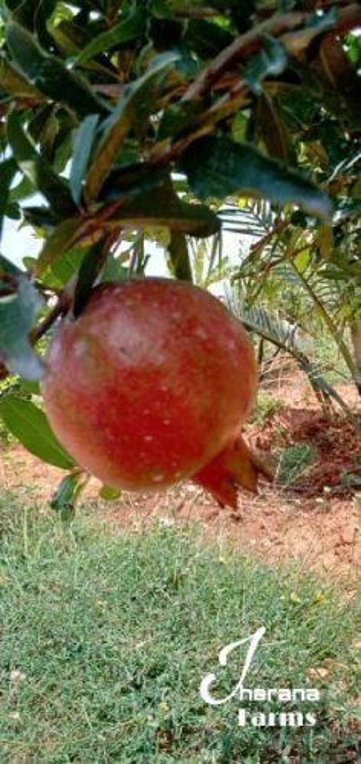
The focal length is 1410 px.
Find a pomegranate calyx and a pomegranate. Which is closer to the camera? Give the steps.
Pomegranate calyx: pixel (233, 473), depth ≈ 59.7 cm
Pomegranate: pixel (153, 388), depth ≈ 53.6 cm
Compare the depths: 53.6 < 59.7
Answer: pomegranate
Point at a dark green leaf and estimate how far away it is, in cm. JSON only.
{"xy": [124, 121], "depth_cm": 48.3}
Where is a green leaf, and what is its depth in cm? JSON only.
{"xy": [248, 176], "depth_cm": 47.2}
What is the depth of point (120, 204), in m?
0.51
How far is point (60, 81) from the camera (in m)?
0.51
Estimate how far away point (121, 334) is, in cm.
53.8
